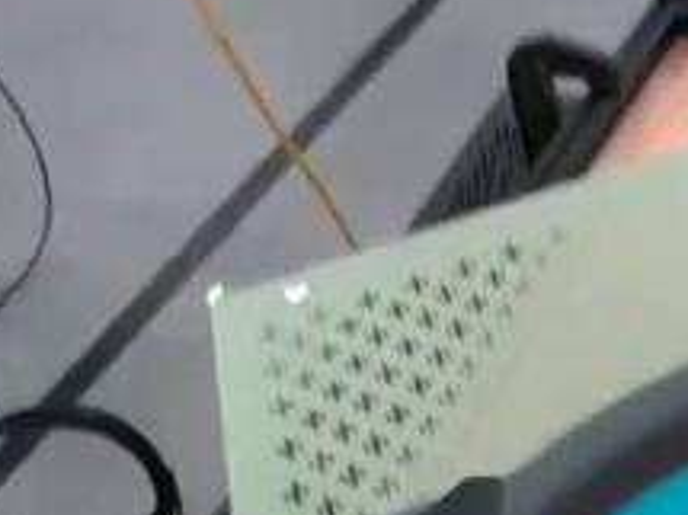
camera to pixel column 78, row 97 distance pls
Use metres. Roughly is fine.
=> 2.6 m
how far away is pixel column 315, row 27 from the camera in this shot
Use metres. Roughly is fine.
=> 2.6 m
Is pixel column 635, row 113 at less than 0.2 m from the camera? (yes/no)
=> No
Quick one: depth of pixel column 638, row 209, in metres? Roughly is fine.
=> 0.3 m
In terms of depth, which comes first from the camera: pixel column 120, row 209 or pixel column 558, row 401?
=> Pixel column 558, row 401
